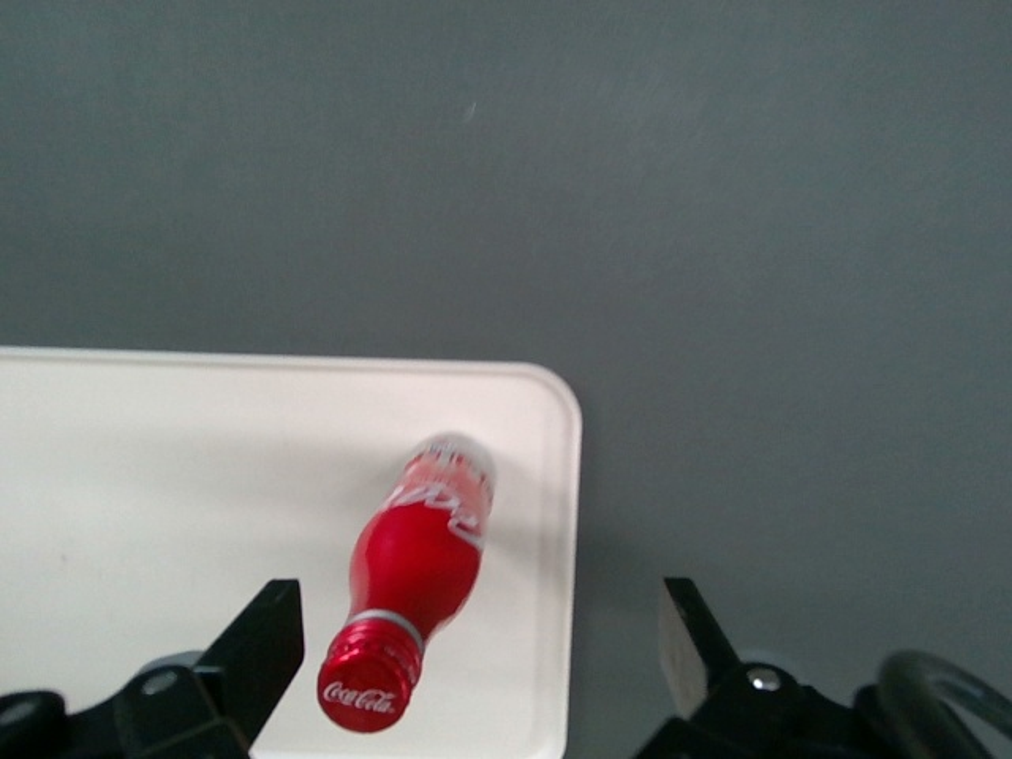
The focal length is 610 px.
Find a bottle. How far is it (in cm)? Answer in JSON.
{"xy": [416, 563], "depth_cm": 21.0}
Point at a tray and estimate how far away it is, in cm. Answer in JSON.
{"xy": [190, 475], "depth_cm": 34.6}
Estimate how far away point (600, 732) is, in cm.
37.4
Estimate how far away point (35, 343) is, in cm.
33.8
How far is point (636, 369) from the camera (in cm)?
33.5
